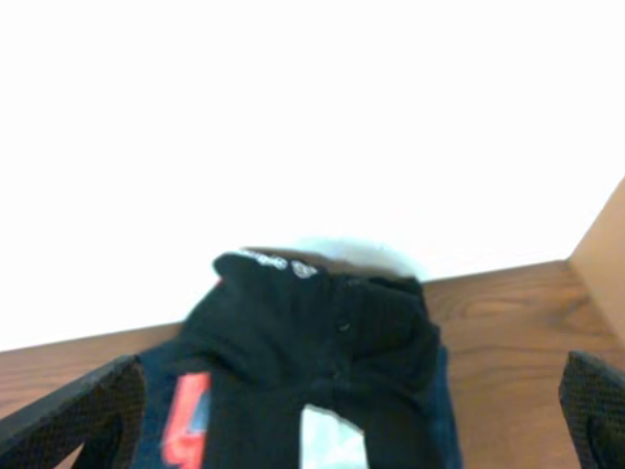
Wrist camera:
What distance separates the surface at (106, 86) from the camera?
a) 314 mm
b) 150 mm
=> a) 314 mm
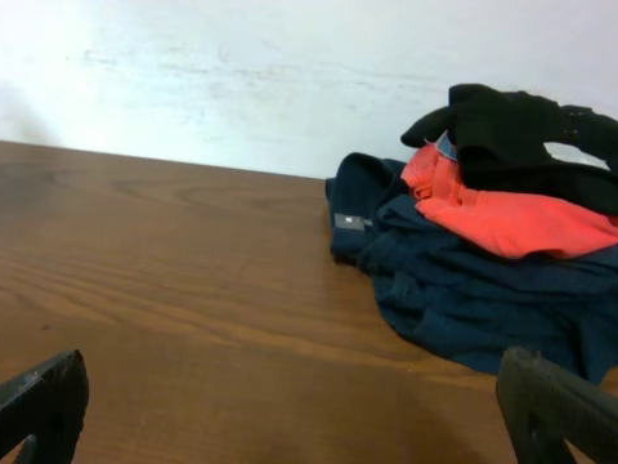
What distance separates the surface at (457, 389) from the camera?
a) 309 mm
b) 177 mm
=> a) 309 mm
